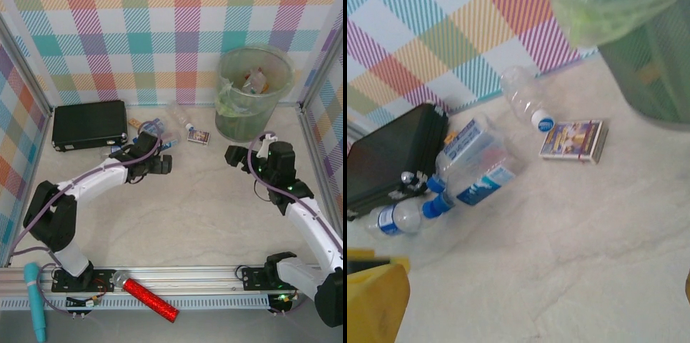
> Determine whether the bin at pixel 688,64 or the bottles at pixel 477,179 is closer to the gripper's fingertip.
the bin
